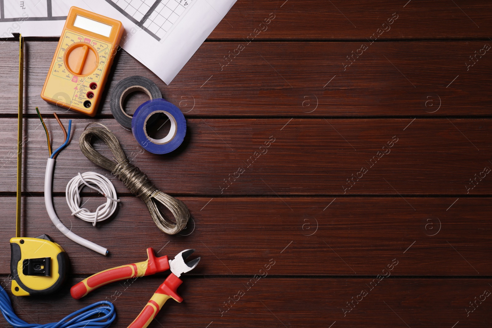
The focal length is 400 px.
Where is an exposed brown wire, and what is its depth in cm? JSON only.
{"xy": [135, 179], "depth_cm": 51.8}
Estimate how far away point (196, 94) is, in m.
0.552
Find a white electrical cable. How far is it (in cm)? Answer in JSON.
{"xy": [54, 214], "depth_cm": 53.1}
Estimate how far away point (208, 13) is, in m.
0.552
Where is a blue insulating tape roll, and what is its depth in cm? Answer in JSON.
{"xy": [173, 131], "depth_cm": 52.6}
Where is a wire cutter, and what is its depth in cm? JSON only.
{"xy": [136, 272], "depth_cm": 51.5}
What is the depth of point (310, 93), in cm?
55.4
